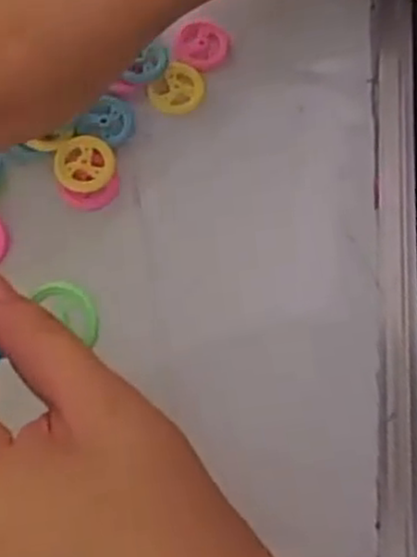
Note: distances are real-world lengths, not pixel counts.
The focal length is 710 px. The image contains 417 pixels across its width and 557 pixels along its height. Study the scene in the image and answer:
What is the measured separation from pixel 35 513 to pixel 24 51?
0.488 feet

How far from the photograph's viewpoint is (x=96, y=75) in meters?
0.261

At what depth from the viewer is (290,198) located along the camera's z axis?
53.9 cm

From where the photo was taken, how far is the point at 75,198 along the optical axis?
0.343 metres

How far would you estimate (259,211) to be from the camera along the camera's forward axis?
541 mm

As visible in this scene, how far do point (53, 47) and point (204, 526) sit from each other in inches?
6.37

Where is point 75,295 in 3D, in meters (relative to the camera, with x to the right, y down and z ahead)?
(-0.047, 0.006, 0.253)

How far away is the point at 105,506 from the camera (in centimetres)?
20.8

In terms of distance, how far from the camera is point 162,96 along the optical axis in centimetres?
36.4

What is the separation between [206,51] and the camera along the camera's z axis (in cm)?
37.8

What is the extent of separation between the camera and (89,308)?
0.252 metres

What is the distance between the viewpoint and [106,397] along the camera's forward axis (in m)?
0.228

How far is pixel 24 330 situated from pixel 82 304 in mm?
25

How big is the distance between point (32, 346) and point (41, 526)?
0.177 ft

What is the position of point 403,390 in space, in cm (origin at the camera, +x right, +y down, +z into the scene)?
(8.5, 4.7, 34.5)

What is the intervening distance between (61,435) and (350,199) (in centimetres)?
36.6

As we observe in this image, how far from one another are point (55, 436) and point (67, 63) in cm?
12.9

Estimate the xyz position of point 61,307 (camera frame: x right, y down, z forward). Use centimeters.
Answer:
(-5.3, 1.0, 25.5)
